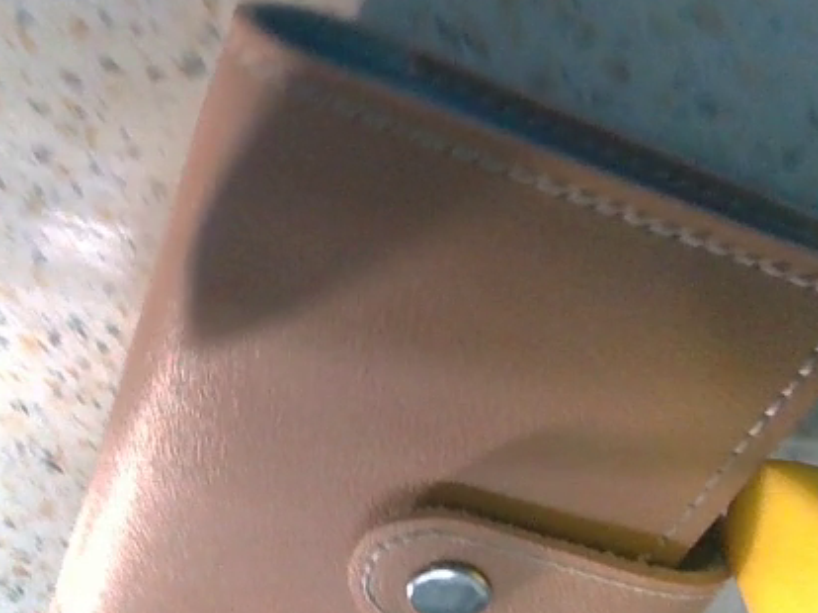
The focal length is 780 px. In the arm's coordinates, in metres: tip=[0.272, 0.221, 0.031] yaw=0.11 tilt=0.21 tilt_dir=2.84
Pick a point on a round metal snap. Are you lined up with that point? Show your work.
Round metal snap: at (449, 594)
Spot straight below the gripper: (340, 503)
Offset right in the image ≈ 0.013 m
Offset up in the image ≈ -0.009 m
Image right, in the arm's axes = (cos(yaw), sin(yaw)) = (cos(0.11), sin(0.11)) = (0.994, 0.110)
Image up, in the arm's axes = (-sin(yaw), cos(yaw)) = (-0.110, 0.994)
Move = offset right · image right + offset up · image up = 0.013 · (0.994, 0.110) + (-0.009) · (-0.110, 0.994) = (0.014, -0.008) m
New position = tip + move = (0.272, 0.221) + (0.014, -0.008) = (0.286, 0.213) m
Distance to move = √(0.014² + (-0.008)²) = 0.016 m
Lined up (within 0.02 m)? 0.016 < 0.02, so yes
